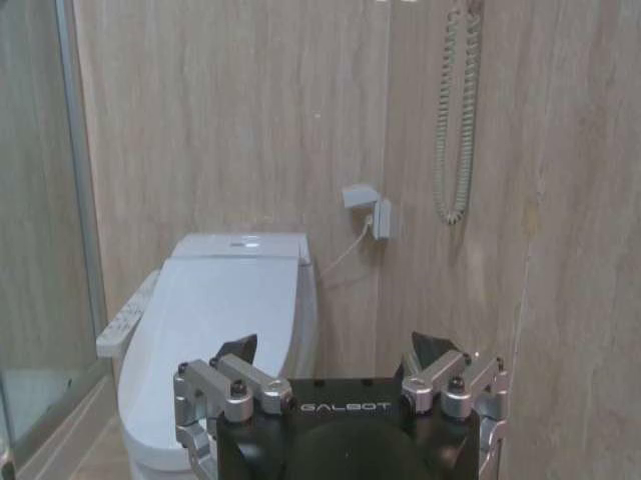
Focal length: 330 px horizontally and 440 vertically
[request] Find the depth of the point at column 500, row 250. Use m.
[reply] It's about 0.475 metres away.
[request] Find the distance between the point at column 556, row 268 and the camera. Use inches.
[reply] About 14.5 inches from the camera.
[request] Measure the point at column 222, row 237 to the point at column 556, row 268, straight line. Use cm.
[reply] Estimated: 90.4 centimetres.
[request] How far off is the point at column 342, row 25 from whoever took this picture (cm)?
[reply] Somewhere near 111.9 centimetres.
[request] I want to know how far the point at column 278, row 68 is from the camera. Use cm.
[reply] Roughly 113.3 centimetres from the viewpoint.
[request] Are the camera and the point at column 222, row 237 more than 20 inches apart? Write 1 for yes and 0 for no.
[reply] 1
